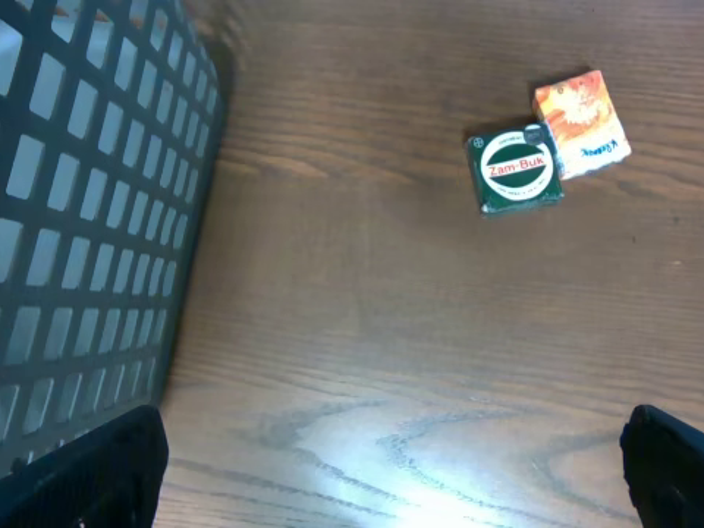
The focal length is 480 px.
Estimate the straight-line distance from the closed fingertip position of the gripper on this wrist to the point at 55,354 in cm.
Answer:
21.8

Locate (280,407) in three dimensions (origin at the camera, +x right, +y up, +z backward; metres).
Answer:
(-0.057, -0.117, -0.396)

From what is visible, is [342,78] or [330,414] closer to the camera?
[330,414]

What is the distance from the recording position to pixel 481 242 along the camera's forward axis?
387 mm

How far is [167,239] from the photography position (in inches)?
13.94

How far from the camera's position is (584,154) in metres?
0.355

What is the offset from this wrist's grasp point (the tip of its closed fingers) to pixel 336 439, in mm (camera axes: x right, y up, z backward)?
(-18, -107, -291)

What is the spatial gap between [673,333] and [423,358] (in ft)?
0.654

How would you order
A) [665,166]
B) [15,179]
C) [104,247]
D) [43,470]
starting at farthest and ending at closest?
1. [665,166]
2. [104,247]
3. [15,179]
4. [43,470]

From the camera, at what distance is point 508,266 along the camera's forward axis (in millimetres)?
381

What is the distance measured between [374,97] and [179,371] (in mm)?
288

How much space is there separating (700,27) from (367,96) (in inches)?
11.45

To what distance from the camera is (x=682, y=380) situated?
349 millimetres

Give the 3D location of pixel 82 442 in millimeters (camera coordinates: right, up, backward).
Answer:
(-44, -30, -82)

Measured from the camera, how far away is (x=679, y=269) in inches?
14.15

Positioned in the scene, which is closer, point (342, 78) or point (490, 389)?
point (490, 389)

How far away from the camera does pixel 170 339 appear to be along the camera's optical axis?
400 mm

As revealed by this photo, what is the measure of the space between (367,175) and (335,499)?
0.266 metres

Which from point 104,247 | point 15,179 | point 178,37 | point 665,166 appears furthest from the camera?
point 665,166

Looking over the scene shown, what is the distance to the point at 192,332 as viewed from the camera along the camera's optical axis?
0.415 m

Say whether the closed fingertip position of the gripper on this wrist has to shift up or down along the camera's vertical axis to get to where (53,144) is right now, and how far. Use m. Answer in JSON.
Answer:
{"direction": "up", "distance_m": 0.087}

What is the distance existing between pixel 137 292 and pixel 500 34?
14.09 inches

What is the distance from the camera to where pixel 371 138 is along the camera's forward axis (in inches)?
16.21

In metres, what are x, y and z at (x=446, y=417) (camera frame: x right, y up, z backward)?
(0.076, -0.122, -0.374)

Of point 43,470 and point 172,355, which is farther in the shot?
point 172,355

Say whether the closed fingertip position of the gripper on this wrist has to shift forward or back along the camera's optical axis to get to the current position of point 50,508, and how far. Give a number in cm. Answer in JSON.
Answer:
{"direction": "back", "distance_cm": 2.2}

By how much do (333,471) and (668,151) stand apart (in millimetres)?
379
